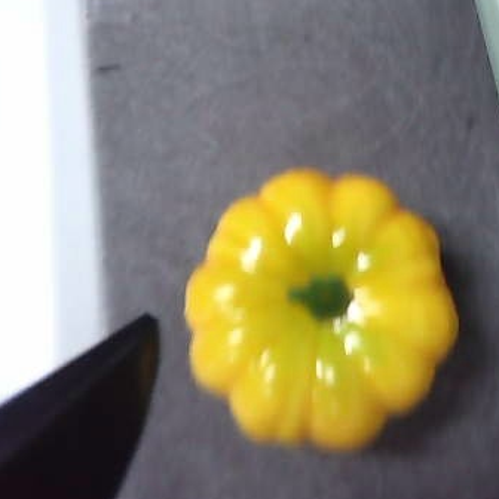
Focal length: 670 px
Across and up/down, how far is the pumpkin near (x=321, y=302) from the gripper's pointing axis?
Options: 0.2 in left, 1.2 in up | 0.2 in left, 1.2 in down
0.2 in left, 1.2 in down
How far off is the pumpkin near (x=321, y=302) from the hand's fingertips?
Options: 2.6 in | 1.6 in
2.6 in
